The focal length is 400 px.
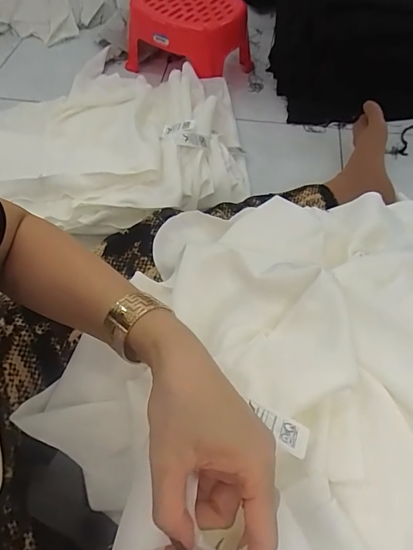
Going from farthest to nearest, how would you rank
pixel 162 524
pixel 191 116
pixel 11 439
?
pixel 191 116 > pixel 11 439 > pixel 162 524

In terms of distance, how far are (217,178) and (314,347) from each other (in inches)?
13.98

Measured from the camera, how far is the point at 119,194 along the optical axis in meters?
0.597

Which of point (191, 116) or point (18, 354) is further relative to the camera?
point (191, 116)

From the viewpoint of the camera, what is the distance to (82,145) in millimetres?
662

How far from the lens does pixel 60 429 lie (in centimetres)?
38.2

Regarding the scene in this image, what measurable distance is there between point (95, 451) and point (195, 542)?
163 millimetres

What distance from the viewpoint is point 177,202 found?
591 millimetres

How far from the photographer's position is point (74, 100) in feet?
2.543

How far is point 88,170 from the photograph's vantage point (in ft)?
2.001

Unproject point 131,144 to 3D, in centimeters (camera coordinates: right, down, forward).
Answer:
(-11.5, -20.2, 60.9)

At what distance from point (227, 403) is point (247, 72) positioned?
2.884 feet

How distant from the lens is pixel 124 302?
296 mm

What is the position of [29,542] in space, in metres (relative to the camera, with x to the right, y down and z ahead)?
(-0.151, 0.226, 0.356)

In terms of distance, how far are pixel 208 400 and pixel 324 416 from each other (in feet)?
0.503

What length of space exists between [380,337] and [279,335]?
94 mm

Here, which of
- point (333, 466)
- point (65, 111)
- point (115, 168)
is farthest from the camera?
point (65, 111)

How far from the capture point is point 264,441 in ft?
0.802

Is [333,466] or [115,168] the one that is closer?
[333,466]

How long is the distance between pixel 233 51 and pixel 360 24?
0.256 meters

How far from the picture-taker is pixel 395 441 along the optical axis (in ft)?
1.164

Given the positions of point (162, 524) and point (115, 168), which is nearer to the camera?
point (162, 524)

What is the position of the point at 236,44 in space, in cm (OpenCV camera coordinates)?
(6.2, -48.6, 82.1)
